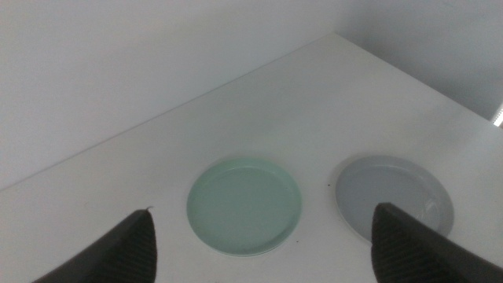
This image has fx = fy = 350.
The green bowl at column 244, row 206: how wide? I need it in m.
0.188 metres
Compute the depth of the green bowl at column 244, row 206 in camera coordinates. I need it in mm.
589 millimetres
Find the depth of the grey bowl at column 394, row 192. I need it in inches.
23.7 inches
